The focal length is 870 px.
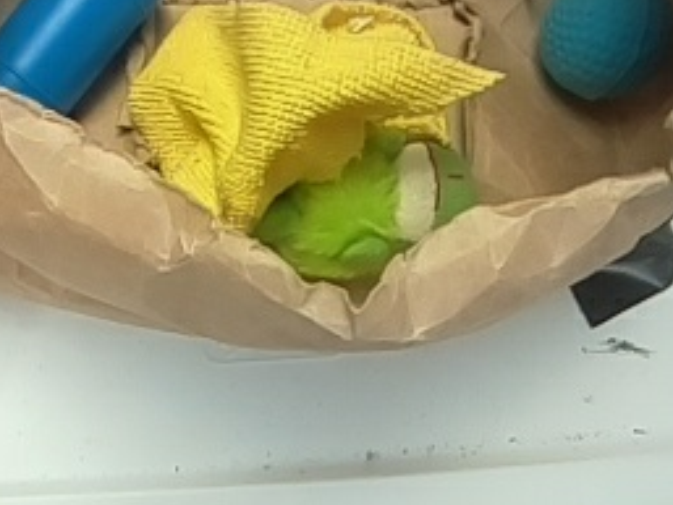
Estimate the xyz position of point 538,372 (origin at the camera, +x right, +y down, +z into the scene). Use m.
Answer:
(0.068, 0.041, 0.307)

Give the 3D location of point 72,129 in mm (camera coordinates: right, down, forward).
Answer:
(-50, -24, 164)

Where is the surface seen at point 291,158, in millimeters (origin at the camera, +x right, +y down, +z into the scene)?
(-11, -25, 236)

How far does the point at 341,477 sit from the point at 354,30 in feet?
0.467

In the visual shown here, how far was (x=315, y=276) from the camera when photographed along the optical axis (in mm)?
267

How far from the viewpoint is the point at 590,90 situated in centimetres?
29.9

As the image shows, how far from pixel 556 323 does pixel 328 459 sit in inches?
3.57

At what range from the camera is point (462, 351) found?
0.995ft

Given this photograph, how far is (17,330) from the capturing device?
0.910 feet

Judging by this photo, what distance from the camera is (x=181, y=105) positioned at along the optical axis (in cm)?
25.2

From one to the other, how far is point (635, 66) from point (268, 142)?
0.129 metres

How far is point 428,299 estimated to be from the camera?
17.1cm

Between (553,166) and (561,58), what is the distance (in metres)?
0.034

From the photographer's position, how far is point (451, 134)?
292 millimetres

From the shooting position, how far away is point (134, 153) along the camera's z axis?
0.877 ft

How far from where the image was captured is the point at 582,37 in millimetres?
293
